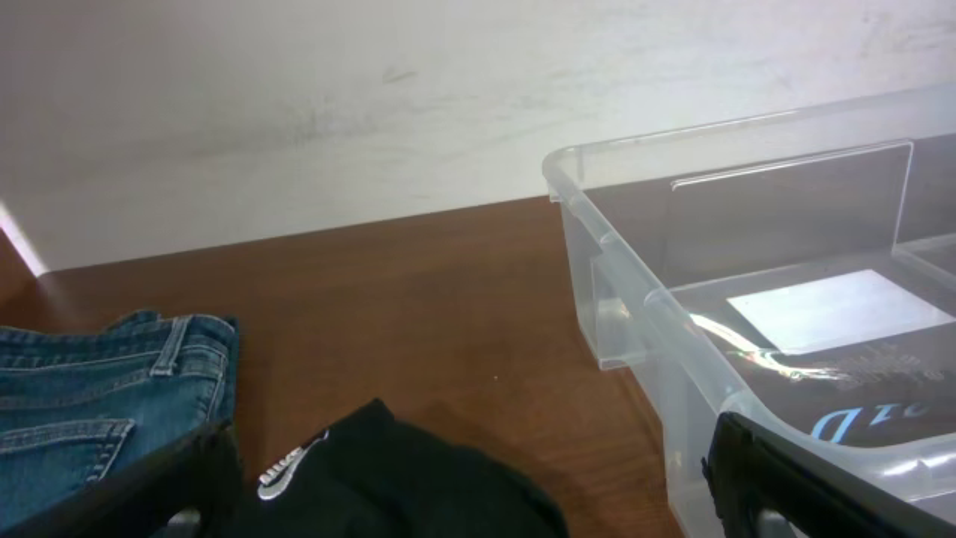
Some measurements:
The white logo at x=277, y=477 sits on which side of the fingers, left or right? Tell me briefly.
left
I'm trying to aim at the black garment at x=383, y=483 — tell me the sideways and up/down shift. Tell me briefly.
It needs 4.7 cm left and 12.6 cm down.
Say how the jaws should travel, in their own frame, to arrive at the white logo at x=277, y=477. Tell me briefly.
Go 9.8 cm left, 12.1 cm down and 9.5 cm forward.
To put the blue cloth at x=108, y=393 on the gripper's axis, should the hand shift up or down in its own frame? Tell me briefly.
Go down.
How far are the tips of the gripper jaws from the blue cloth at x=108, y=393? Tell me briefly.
roughly 35.1 cm
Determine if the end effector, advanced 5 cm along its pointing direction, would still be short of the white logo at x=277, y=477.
yes
